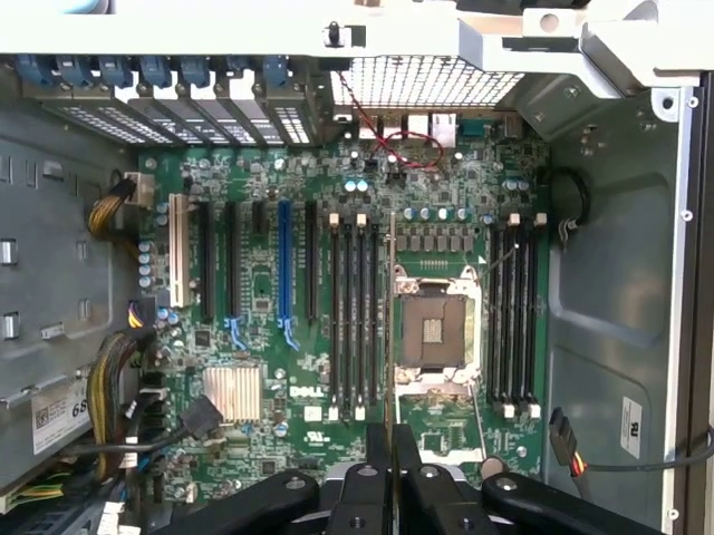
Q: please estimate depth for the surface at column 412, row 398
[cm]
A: I'd estimate 35.6 centimetres.
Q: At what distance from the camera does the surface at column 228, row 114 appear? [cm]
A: Estimated at 26.6 centimetres.
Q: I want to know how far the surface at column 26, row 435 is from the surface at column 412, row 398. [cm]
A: They're about 25.7 centimetres apart.
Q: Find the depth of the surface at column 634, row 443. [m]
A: 0.244 metres, roughly.
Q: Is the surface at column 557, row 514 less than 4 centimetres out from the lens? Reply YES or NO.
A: NO
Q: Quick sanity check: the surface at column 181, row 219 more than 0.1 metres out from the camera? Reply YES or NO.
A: YES
